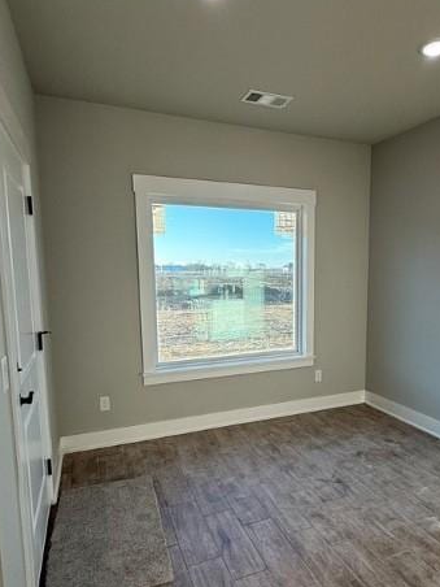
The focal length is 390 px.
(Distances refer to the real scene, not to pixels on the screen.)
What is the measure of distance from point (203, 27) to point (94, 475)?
9.46 feet

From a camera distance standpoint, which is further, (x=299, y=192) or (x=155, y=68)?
(x=299, y=192)

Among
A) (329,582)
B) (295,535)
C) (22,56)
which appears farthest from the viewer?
(22,56)

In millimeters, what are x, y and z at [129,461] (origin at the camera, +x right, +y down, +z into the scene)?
(-673, 1306, 3014)

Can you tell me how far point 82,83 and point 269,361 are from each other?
8.66 ft

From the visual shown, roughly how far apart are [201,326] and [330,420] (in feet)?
5.06

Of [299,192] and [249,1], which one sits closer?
[249,1]

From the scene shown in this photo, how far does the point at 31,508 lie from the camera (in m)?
1.84

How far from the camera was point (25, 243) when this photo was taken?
2345 millimetres

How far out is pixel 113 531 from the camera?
2184 millimetres

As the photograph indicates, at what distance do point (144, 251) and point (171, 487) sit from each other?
1.83 meters

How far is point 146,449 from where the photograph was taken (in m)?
3.20

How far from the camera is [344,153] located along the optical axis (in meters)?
3.87

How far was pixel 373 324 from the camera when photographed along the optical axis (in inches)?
155

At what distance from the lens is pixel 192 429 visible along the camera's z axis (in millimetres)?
3512

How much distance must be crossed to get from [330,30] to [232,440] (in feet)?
9.64

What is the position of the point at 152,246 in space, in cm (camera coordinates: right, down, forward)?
(-53, -37, 337)

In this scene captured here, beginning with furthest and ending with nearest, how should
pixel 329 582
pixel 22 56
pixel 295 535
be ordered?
pixel 22 56, pixel 295 535, pixel 329 582

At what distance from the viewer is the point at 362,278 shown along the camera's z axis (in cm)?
402

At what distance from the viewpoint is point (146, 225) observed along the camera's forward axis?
334 centimetres

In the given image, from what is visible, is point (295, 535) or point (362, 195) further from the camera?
point (362, 195)

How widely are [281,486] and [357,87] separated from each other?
2805 mm

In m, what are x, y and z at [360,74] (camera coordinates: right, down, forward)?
(0.93, -1.41, 2.55)
